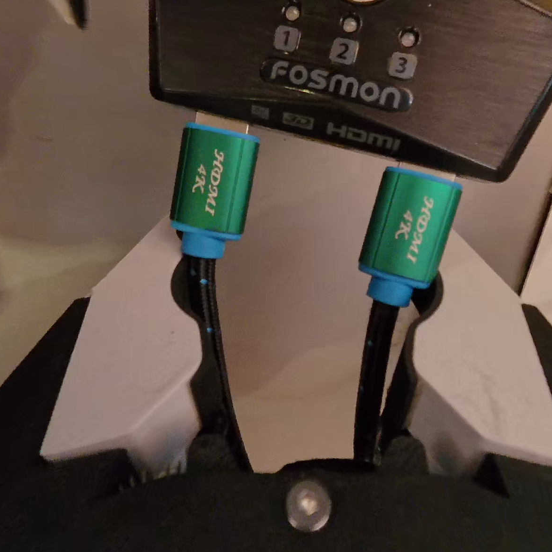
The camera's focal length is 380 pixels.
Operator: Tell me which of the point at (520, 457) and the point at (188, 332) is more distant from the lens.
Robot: The point at (188, 332).
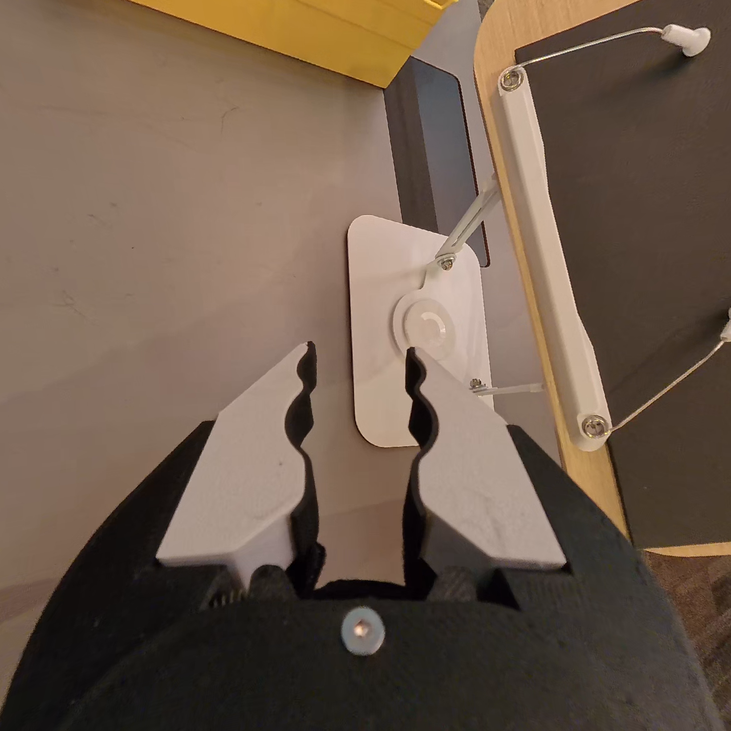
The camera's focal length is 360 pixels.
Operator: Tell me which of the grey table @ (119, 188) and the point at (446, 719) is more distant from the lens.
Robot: The grey table @ (119, 188).
